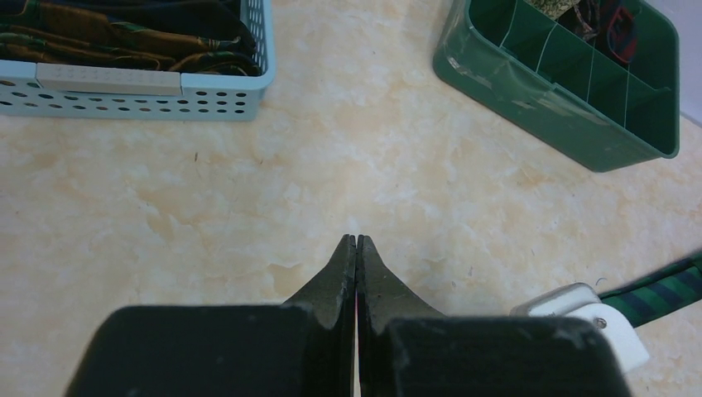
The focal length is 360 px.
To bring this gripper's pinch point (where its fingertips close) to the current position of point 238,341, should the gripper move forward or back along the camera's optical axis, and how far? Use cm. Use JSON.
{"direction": "back", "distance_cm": 11.8}

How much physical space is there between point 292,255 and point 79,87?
194 mm

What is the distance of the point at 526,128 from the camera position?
450 millimetres

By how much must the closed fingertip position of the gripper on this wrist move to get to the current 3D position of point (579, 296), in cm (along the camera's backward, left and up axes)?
(-3.1, -11.3, -3.1)

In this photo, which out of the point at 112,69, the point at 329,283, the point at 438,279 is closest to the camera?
the point at 329,283

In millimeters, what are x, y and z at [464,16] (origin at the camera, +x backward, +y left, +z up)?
(-355, -108, 181)

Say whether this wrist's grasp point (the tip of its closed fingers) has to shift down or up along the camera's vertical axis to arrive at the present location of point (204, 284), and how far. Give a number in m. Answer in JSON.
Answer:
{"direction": "down", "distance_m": 0.050}

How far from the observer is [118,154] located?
29.1 centimetres

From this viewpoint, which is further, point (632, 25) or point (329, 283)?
point (632, 25)

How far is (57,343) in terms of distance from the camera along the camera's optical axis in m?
0.25

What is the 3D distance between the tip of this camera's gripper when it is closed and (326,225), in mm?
188

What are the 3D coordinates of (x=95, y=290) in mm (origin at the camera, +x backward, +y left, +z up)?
(-262, 193, -68)

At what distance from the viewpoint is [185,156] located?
1.012ft

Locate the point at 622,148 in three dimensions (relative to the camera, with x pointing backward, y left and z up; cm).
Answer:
(-41.7, -31.3, 5.9)

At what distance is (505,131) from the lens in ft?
1.46

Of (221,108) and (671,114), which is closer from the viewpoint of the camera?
(221,108)

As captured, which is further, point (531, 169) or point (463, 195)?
point (531, 169)

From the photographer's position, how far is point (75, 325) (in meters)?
0.25

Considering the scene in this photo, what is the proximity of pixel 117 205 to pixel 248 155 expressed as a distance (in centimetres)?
11.1

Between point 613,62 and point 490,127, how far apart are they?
0.18 m

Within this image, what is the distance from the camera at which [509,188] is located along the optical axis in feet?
1.39

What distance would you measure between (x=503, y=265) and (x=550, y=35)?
0.949 ft

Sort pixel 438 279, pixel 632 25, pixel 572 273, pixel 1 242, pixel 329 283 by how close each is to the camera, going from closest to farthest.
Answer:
pixel 329 283 < pixel 1 242 < pixel 438 279 < pixel 572 273 < pixel 632 25

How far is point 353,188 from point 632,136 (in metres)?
0.32

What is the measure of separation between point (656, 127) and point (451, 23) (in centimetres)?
29.3

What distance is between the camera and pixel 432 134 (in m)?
0.41

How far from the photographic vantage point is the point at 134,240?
0.28 meters
